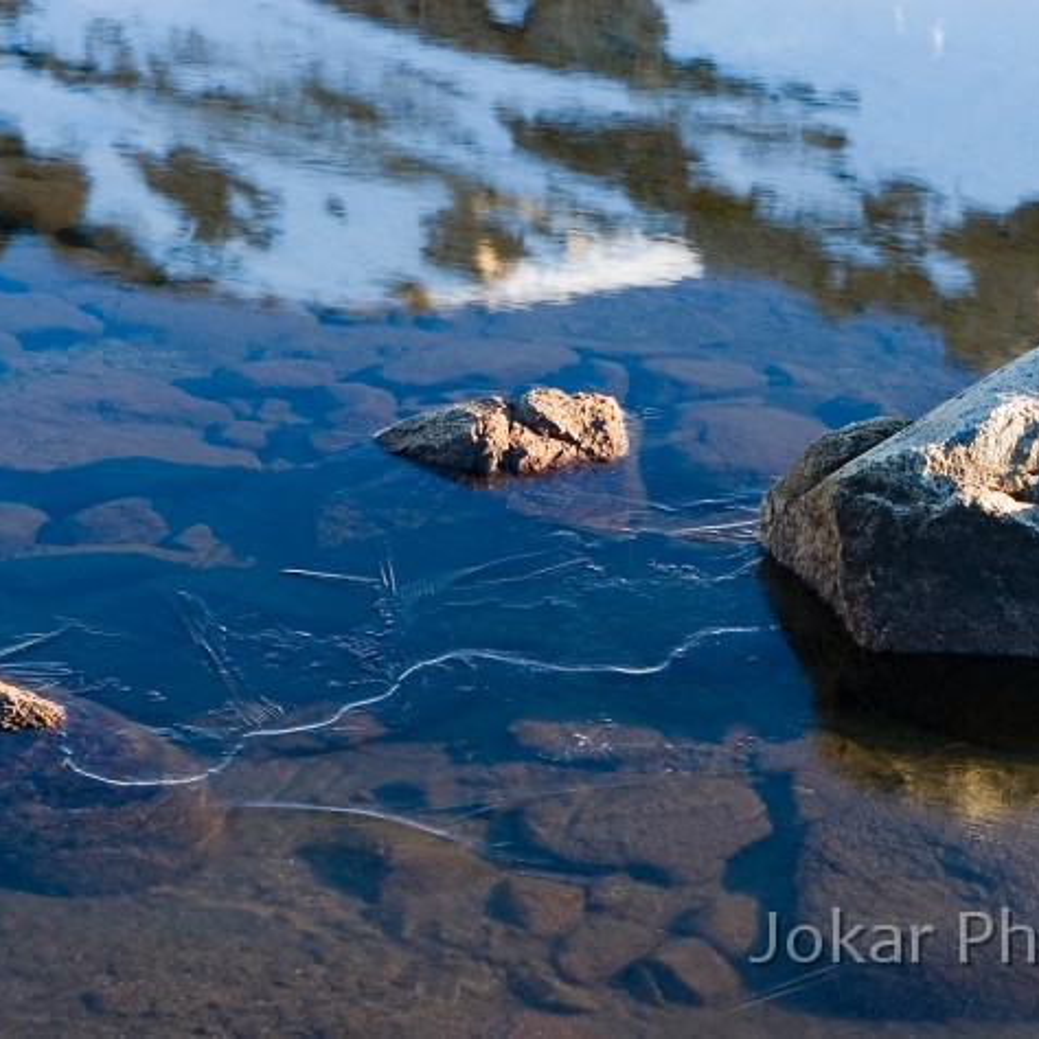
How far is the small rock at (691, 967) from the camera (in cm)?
419.1
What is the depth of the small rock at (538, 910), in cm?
438.7
